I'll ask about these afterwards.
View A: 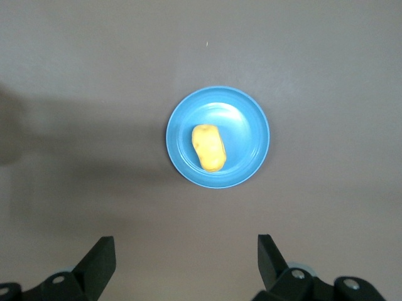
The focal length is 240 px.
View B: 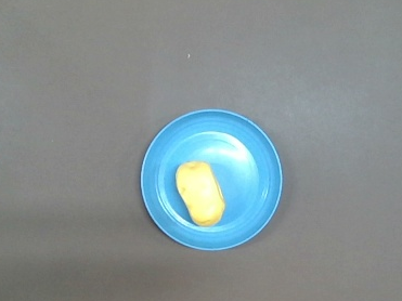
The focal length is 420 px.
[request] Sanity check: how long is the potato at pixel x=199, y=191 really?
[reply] 3.5 in
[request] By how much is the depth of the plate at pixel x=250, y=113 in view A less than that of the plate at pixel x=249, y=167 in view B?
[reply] 5.4 in
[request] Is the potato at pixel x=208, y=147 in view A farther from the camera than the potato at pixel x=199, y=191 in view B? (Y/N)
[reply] N
